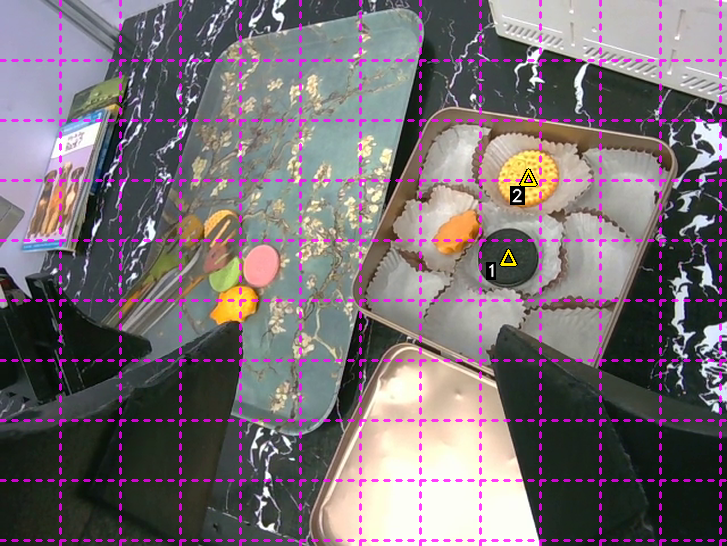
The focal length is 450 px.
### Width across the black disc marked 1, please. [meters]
roughly 0.046 meters

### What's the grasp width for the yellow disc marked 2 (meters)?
roughly 0.046 meters

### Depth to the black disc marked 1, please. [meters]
roughly 0.349 meters

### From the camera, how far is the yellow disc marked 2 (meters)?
roughly 0.358 meters

